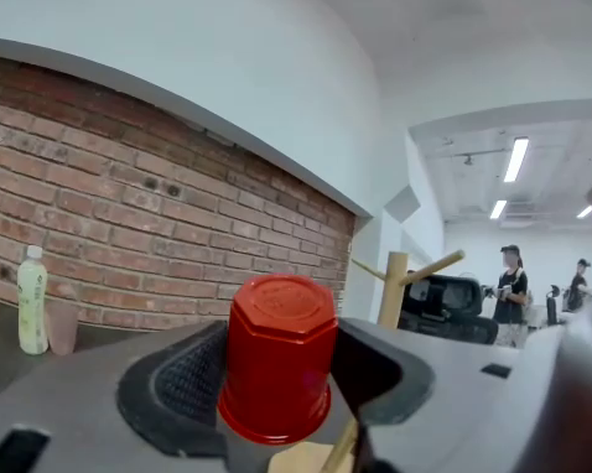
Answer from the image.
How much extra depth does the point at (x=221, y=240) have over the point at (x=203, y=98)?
Approx. 20.7 cm
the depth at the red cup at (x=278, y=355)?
Approx. 8.0 cm
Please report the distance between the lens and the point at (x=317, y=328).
Approx. 8.6 cm
